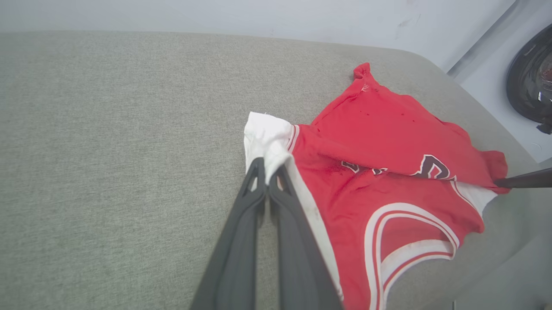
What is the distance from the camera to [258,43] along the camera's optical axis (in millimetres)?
406

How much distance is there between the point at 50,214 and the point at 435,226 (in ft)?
1.27

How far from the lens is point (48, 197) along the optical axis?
0.557ft

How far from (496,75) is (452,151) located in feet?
3.12

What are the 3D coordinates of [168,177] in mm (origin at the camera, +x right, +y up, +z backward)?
(-103, -28, -203)

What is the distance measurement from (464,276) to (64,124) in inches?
18.61

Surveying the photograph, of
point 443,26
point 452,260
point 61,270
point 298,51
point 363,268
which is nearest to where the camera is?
point 61,270

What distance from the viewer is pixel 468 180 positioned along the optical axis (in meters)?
0.28

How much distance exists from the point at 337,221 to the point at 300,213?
165mm

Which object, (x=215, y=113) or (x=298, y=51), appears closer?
(x=215, y=113)

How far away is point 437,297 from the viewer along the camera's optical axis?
21.1 cm

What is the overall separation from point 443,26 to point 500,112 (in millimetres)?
493

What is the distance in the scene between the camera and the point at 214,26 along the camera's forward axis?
0.53m

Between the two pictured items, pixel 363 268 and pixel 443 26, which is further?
pixel 443 26

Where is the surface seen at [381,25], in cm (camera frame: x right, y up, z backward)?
(35.4, 40.7, -68.2)

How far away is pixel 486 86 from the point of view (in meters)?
0.91

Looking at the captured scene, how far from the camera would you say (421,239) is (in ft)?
0.76

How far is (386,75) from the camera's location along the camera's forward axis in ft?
1.43

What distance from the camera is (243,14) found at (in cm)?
53.2

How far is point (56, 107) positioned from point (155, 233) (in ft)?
0.61

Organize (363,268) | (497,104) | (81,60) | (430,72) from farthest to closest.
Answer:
(497,104) > (430,72) > (81,60) > (363,268)

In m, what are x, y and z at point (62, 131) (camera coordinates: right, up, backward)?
(-0.216, 0.017, -0.205)

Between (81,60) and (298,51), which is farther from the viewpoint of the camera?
(298,51)
